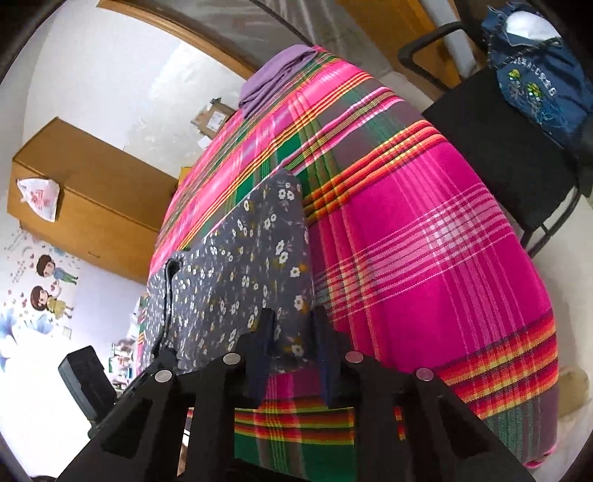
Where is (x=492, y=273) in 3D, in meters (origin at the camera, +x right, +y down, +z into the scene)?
(0.087, 0.008, 0.073)

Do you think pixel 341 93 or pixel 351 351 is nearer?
pixel 351 351

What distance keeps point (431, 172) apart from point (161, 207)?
1657mm

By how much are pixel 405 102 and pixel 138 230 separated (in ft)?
5.079

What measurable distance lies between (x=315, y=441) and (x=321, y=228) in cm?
14.1

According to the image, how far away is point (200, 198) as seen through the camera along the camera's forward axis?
0.441 m

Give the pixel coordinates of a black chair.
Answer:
[511,148]

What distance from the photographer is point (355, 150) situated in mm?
165

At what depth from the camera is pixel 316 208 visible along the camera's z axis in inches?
6.78

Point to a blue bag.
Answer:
[537, 85]

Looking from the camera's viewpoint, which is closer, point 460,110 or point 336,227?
point 336,227

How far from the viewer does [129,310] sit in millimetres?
1575

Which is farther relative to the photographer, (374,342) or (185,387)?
(374,342)

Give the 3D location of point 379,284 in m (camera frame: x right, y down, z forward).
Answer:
(0.044, 0.015, 0.115)

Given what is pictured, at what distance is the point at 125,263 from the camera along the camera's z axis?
132.9cm

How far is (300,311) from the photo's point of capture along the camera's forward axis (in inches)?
4.52

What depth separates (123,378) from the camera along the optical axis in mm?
1105

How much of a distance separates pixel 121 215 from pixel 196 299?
1.347 m

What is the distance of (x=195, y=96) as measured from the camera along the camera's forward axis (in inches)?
43.14

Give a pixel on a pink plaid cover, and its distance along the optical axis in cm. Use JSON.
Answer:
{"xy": [426, 241], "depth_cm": 10.4}
